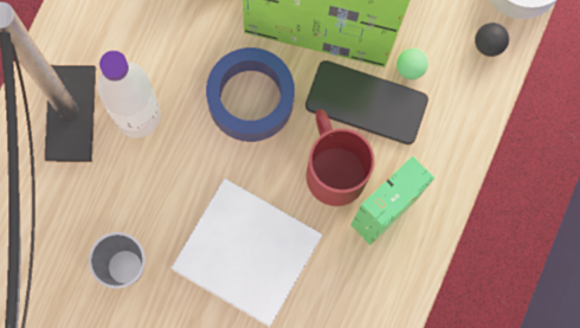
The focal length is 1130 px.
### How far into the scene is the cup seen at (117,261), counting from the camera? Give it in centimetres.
Depth: 138 cm.

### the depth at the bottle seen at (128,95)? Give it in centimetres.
It's about 126 cm away.

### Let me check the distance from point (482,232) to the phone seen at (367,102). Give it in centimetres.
The distance is about 74 cm.

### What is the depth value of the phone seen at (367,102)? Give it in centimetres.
About 142 cm from the camera.

